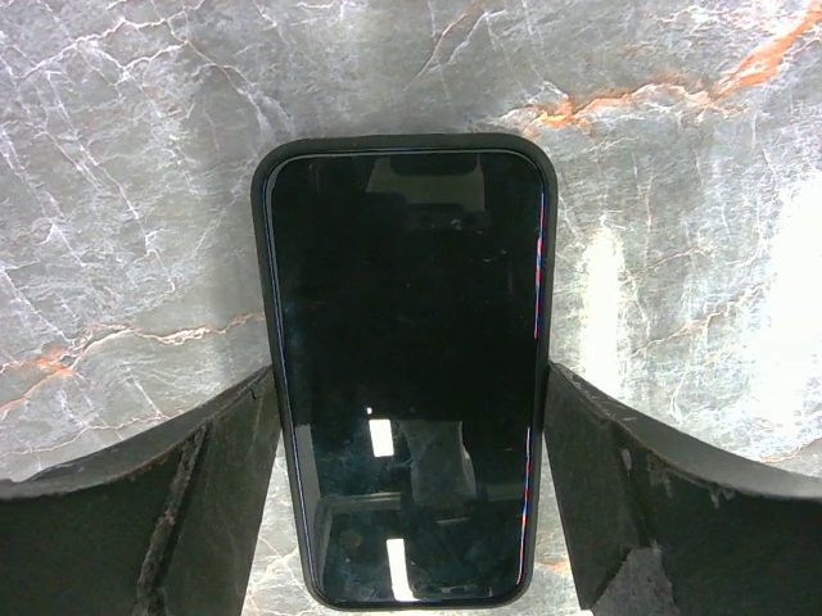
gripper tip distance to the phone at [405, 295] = 0.027 metres
